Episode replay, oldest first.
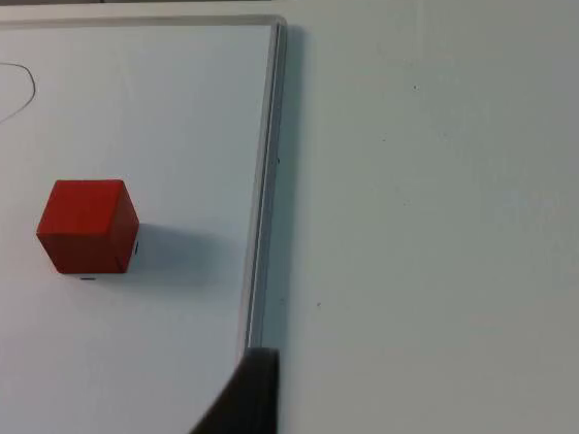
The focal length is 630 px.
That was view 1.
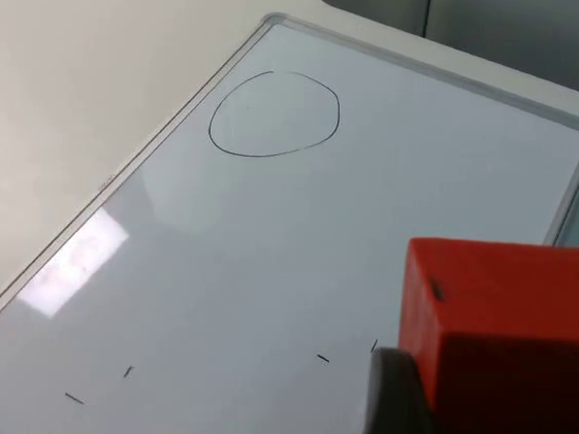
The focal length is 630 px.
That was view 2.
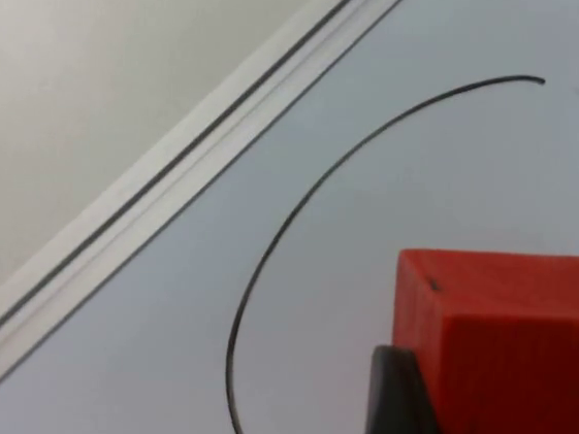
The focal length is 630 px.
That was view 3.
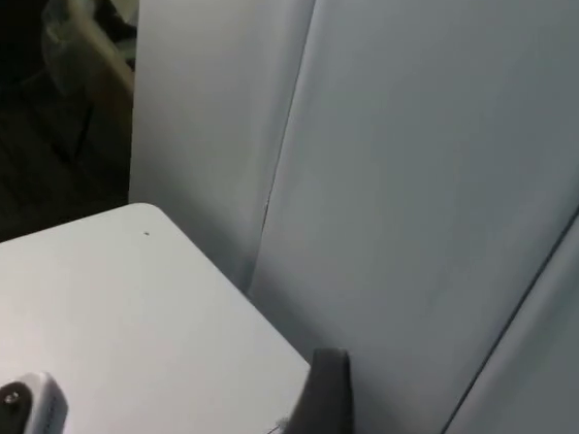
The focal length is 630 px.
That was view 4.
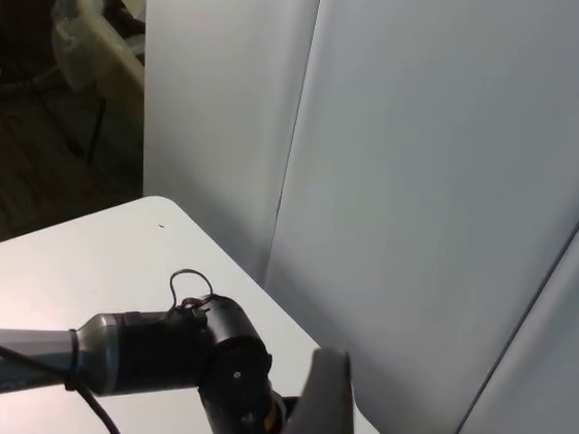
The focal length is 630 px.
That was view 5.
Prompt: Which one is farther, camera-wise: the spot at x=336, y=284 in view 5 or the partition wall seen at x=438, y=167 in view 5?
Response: The spot at x=336, y=284 in view 5.

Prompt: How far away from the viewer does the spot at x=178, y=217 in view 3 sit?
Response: Approx. 15.9 cm.

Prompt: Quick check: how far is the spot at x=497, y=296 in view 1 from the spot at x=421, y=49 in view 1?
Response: Approx. 30.5 cm.

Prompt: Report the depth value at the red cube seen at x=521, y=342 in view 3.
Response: Approx. 8.7 cm.

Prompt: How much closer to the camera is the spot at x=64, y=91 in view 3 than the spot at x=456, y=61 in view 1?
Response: 45.4 cm.

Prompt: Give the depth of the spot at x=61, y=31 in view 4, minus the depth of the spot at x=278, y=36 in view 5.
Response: 113.9 cm.

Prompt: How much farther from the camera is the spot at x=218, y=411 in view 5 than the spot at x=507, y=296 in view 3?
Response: 35.1 cm.

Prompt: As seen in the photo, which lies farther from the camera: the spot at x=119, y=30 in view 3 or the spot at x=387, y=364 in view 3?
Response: The spot at x=119, y=30 in view 3.

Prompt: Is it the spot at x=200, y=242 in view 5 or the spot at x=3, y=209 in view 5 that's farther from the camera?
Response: The spot at x=3, y=209 in view 5.

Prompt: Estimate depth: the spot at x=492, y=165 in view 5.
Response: Approx. 62.3 cm.

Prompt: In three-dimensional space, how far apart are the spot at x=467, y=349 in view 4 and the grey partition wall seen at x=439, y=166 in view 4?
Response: Approx. 21.4 cm.

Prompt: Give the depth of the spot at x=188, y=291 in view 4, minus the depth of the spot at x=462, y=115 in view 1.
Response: 38.2 cm.

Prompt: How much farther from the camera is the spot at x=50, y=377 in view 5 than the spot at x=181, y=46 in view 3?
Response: 21.3 cm.

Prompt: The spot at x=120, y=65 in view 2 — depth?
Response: Approx. 70.4 cm.

